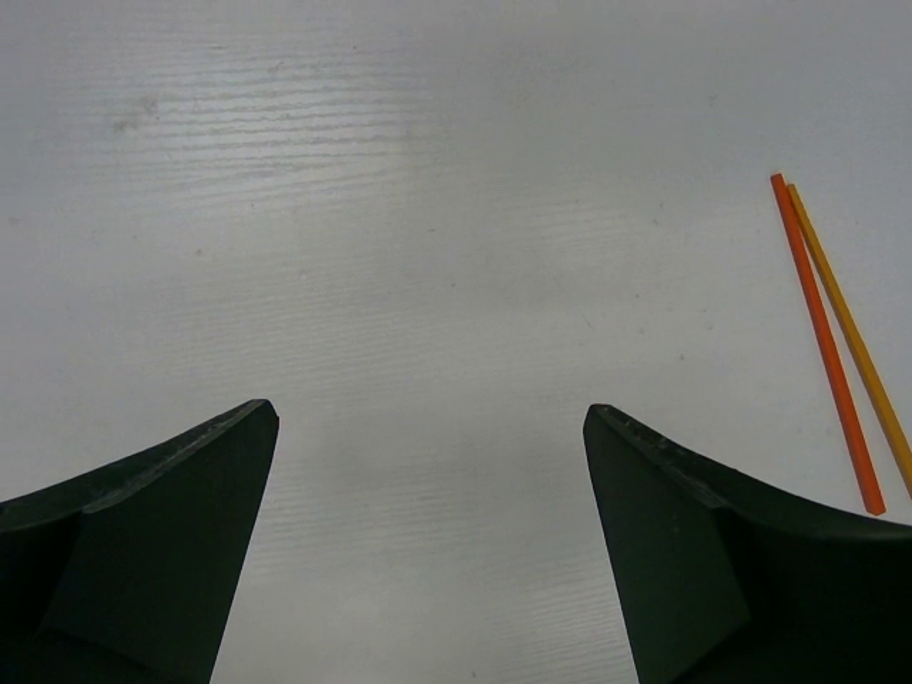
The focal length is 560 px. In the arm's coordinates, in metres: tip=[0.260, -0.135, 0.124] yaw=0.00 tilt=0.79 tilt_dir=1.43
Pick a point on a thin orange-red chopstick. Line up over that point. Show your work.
Thin orange-red chopstick: pixel (872, 498)
Where the gripper would land: (405, 364)
Error right in the picture ≈ 0.245 m
Error up in the picture ≈ -0.074 m
Picture right, in the arm's axes = (cos(yaw), sin(yaw)) = (cos(0.00), sin(0.00)) = (1.000, 0.000)
Picture up, in the arm's axes = (-sin(yaw), cos(yaw)) = (0.000, 1.000)
Move = error right × picture right + error up × picture up = 0.245 × (1.000, 0.000) + (-0.074) × (0.000, 1.000) = (0.245, -0.074) m
Target = tip + move = (0.260, -0.135) + (0.245, -0.074) = (0.505, -0.209) m
Length of the move = √(0.245² + (-0.074)²) = 0.256 m
Lined up before moving (within 0.02 m)? 0.256 ≥ 0.02, so no
